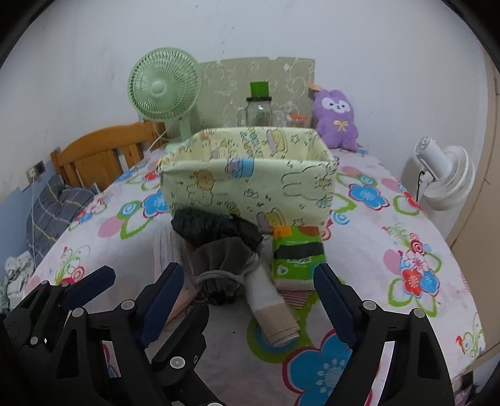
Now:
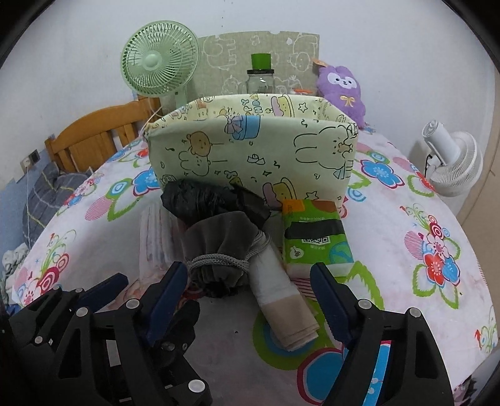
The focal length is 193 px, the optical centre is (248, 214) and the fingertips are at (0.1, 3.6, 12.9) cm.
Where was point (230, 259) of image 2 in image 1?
[229, 274]
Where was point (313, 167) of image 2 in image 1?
[299, 199]
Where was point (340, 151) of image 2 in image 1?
[321, 185]
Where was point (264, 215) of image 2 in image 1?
[257, 239]
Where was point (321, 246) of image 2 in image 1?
[303, 265]
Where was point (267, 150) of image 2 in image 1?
[260, 186]
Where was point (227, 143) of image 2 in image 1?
[227, 180]
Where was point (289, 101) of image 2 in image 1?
[283, 133]
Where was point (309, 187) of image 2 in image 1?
[296, 215]
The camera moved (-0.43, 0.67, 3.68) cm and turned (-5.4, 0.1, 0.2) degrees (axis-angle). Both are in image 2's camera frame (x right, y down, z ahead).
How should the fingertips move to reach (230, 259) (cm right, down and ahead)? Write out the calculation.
Match in image 1: (229, 274)
Lens distortion: small
With the camera's turn undone = (229, 274) rotated by (5.4, -0.1, -0.2) degrees = (229, 255)
Shift in y = 255 - 259 = -4 px, too small to triangulate
Depth ~ 11.5 cm
Right of the camera = (x - centre x) * depth / focal length = (230 - 248) * 11.5 / 193 = -1.1 cm
Down from the camera = (y - centre y) * depth / focal length = (259 - 214) * 11.5 / 193 = 2.7 cm
From the fingertips = (right, down, depth) - fingertips = (-1.1, 2.7, 11.5) - (0.1, 3.6, 12.9) = (-1.2, -0.9, -1.4) cm
Between the fingers? maybe
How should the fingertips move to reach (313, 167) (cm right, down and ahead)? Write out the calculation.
Match in image 1: (299, 199)
Lens distortion: too large to triangulate
Depth ~ 15.6 cm
Right of the camera ~ 5.6 cm
Down from the camera ~ -4.0 cm
From the fingertips = (right, down, depth) - fingertips = (5.6, -4.0, 15.6) - (0.1, 3.6, 12.9) = (5.5, -7.6, 2.7) cm
Between the fingers? no
